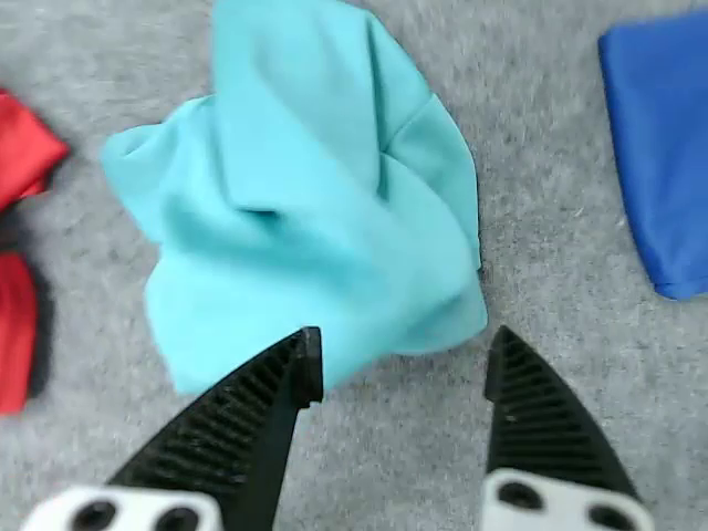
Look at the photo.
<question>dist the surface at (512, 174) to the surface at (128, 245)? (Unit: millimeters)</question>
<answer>227 millimeters.</answer>
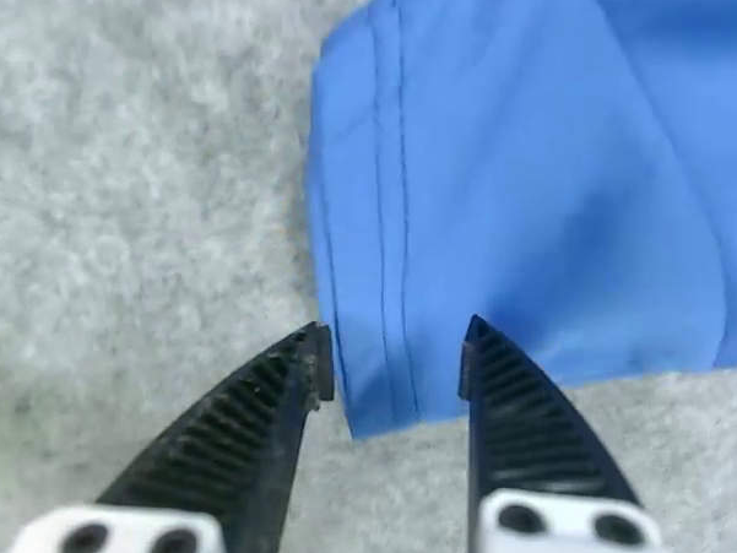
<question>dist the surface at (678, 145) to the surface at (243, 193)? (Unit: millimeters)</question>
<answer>107 millimeters.</answer>
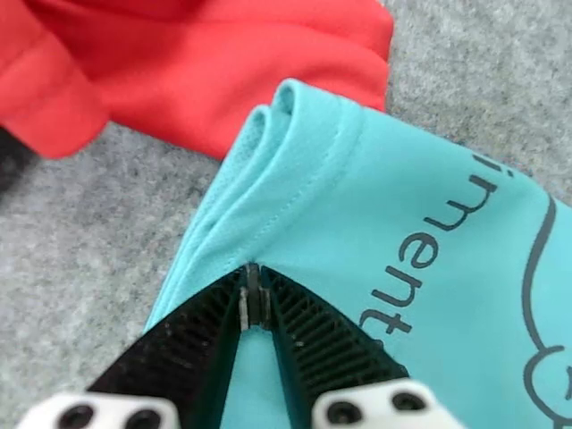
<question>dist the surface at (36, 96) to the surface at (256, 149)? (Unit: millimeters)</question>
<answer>53 millimeters.</answer>
